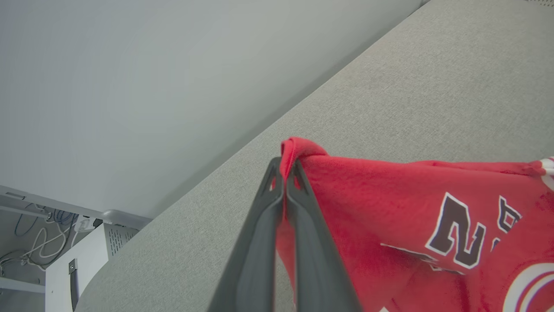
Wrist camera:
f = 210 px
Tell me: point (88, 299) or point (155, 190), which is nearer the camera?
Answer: Point (88, 299).
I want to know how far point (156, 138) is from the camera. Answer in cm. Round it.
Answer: 51 cm.
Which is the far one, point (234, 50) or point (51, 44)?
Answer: Point (234, 50).
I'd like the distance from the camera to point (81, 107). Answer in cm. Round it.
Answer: 38 cm.
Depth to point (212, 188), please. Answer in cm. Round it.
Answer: 38 cm.
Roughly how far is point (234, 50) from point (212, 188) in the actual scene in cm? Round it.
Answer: 30 cm.
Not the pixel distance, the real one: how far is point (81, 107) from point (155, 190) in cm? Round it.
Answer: 32 cm.
